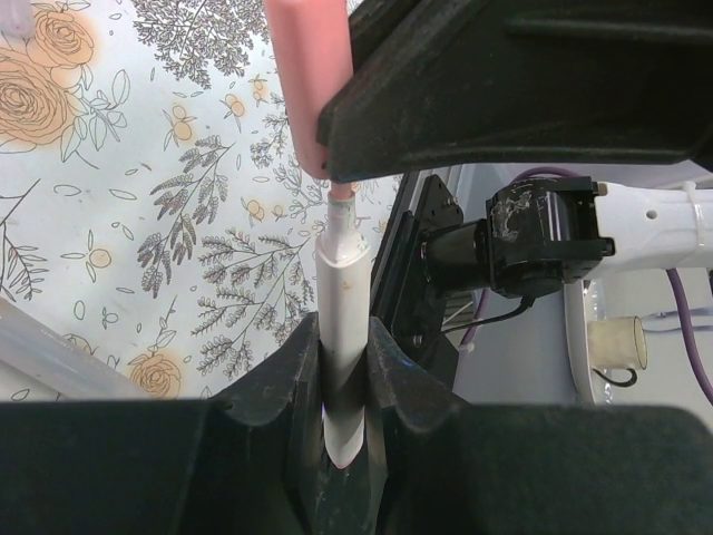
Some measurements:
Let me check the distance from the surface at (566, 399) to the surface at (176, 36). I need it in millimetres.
702 millimetres
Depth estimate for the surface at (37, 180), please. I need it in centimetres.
18.8 centimetres
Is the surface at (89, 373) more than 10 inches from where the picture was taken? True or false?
False
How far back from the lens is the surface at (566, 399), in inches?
26.8 inches
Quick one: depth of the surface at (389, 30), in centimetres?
7.2 centimetres
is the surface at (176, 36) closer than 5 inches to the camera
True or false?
False
